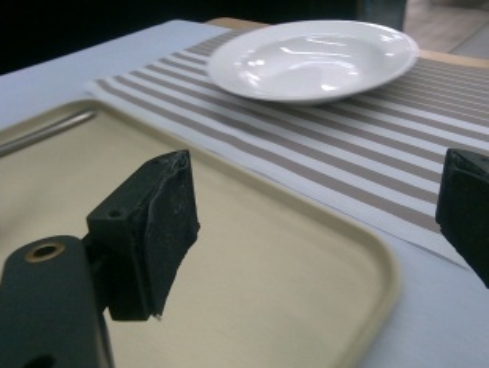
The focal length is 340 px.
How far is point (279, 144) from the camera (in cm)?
29.2
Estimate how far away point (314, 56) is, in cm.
41.1
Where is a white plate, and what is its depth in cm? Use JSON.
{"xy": [303, 63], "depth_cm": 40.4}
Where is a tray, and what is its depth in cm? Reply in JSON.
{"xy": [284, 292], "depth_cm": 18.1}
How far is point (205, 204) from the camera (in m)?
0.239
